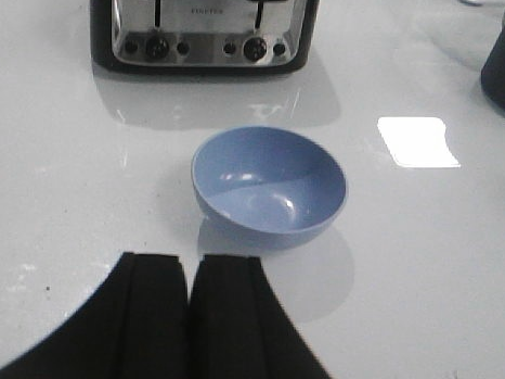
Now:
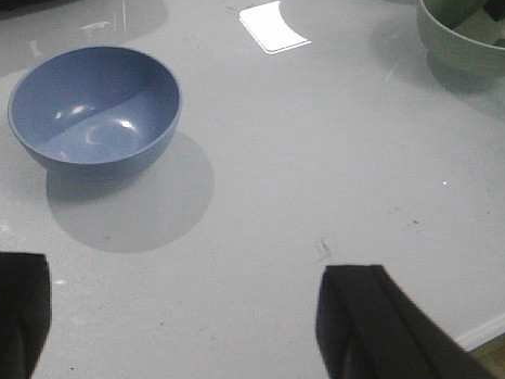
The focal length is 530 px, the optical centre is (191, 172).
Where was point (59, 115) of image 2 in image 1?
[229, 176]
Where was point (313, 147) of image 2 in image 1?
[461, 277]
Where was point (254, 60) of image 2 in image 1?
[414, 177]
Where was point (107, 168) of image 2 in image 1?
[265, 236]
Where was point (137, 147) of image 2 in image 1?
[291, 226]
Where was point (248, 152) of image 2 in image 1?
[393, 262]
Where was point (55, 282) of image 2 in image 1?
hidden
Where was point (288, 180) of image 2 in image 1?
[429, 302]
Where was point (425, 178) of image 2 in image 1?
out of view
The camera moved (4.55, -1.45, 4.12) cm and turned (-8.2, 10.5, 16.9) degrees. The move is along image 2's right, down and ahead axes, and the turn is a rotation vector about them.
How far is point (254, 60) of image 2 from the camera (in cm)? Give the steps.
In image 1: (414, 177)
Lens distortion: small
With the camera's turn undone = (414, 177) rotated by (8.2, -10.5, -16.9) degrees = (292, 55)
Parallax in x = 292 - 254 = 38 px
Pixels from centre = 292 - 191 = 101 px
Depth = (focal length · move right - pixels from centre · move ahead) / parallax = (530 · 4.55 - 101 · 4.12) / 38 = (2411.5 - 416.12) / 38 = 1995.38 / 38 = 52.5 cm
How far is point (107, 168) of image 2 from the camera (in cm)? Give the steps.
In image 1: (265, 236)
Lens distortion: small
With the camera's turn undone = (265, 236) rotated by (8.2, -10.5, -16.9) degrees = (173, 151)
Parallax in x = 173 - 107 = 66 px
Pixels from centre = 173 - 191 = -18 px
Depth = (focal length · move right - pixels from centre · move ahead) / parallax = (530 · 4.55 - (-18) · 4.12) / 66 = (2411.5 - (-74.16)) / 66 = 2485.66 / 66 = 37.7 cm
